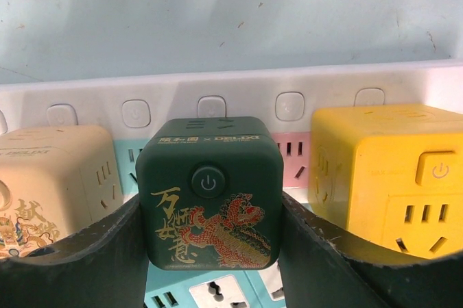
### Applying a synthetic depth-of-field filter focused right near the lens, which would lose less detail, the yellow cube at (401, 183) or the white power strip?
The yellow cube

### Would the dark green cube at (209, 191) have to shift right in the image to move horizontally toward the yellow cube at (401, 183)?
Yes

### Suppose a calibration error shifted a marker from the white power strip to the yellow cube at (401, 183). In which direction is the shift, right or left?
Right

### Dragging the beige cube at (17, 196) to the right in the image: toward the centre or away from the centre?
Toward the centre

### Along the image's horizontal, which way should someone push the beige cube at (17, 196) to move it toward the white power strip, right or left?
Right

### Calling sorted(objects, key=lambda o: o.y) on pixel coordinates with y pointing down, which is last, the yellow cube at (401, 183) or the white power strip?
The yellow cube

